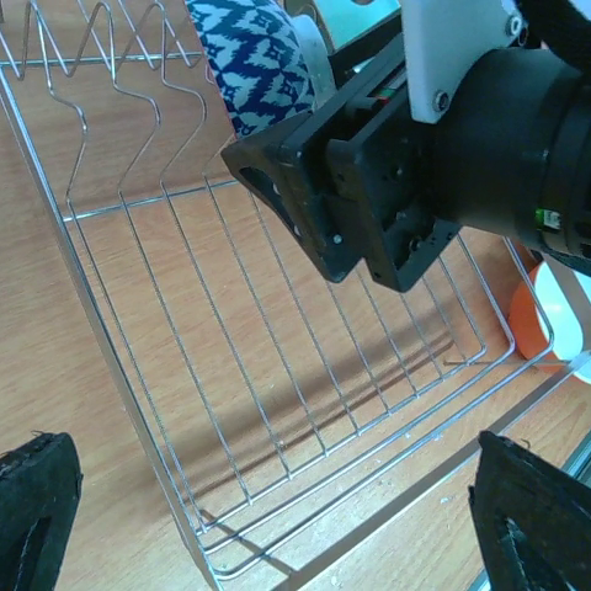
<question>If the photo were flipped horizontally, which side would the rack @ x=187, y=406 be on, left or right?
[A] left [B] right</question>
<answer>[B]</answer>
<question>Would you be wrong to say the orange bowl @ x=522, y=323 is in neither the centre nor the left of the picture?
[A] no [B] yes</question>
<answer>[A]</answer>
